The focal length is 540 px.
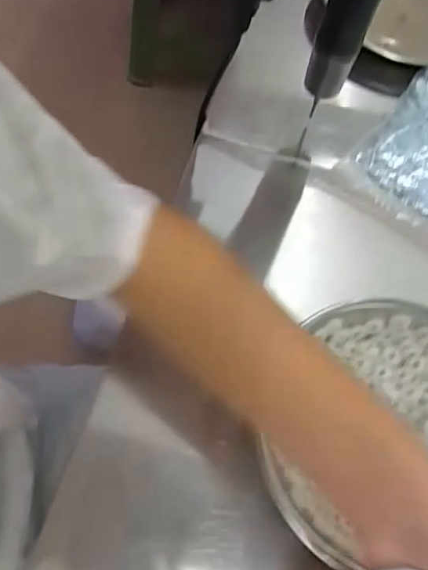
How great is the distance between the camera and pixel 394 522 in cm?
23.6

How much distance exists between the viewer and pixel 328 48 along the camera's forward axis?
42.1cm

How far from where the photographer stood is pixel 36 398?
538 mm

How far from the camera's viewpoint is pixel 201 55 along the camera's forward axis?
1.31 metres

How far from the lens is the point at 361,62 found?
0.54 m

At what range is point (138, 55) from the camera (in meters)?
1.39

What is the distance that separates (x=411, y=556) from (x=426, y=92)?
17.17 inches

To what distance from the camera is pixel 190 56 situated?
52.26 inches

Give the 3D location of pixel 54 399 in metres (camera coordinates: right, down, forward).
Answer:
(-0.162, 0.119, 0.535)

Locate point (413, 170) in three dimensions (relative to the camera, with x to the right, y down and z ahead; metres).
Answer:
(0.173, -0.097, 0.481)

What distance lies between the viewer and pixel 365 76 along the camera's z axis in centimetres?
54.3

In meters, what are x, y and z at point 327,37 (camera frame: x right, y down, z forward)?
(0.083, -0.179, 0.416)

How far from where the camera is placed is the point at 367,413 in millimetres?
248
